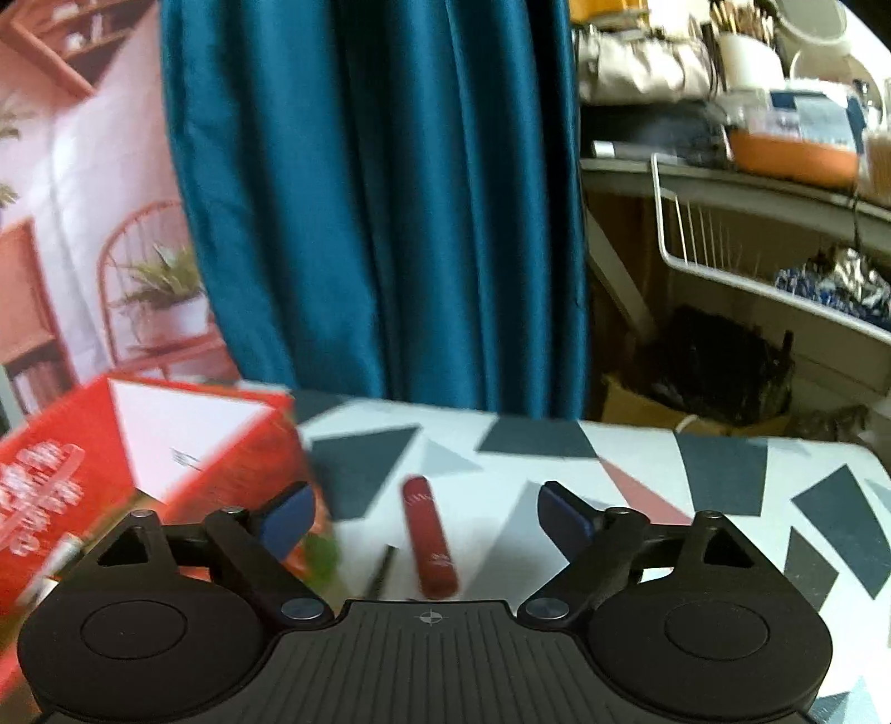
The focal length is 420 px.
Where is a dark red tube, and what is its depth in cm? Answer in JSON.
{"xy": [429, 535], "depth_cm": 26.9}
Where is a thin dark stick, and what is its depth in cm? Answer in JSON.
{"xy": [382, 571], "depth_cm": 26.4}
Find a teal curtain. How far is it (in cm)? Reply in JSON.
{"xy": [379, 195], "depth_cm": 42.2}
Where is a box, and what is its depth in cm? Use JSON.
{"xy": [167, 440], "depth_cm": 28.5}
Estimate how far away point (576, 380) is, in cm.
56.0
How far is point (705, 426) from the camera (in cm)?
58.7
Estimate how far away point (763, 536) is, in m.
0.228
